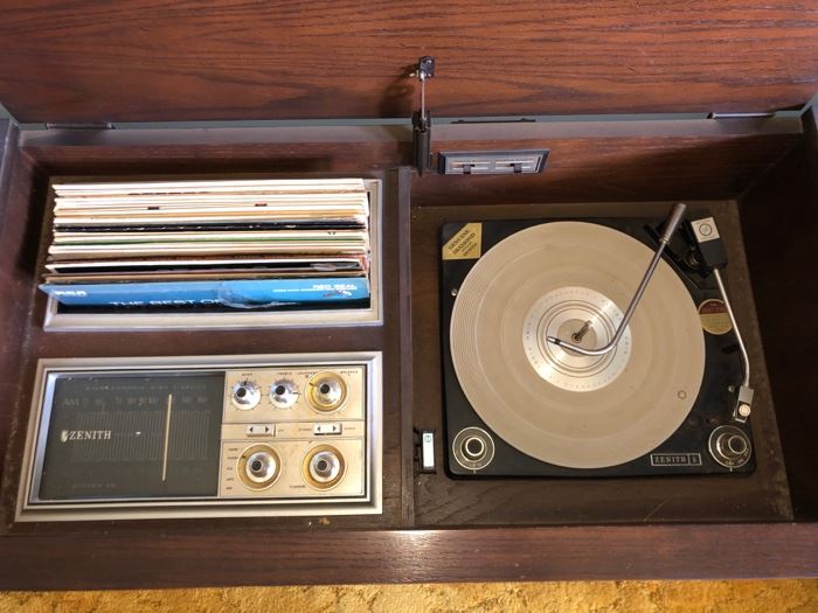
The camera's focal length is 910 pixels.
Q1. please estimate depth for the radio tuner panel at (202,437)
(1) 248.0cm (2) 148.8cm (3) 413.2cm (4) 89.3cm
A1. 4

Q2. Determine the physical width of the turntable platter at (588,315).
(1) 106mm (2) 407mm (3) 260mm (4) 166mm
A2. 3

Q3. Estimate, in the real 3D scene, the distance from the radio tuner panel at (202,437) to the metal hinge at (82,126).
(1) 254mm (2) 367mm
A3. 2

